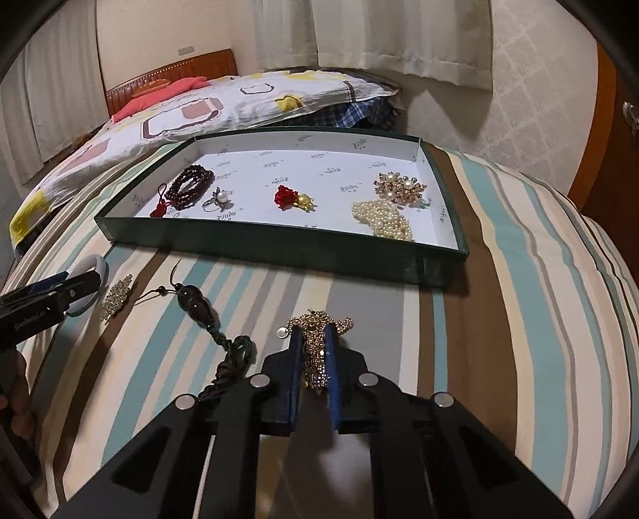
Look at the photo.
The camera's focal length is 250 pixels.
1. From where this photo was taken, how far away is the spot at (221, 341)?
About 124 millimetres
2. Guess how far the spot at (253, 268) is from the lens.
About 165 millimetres
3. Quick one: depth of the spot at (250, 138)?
About 298 millimetres
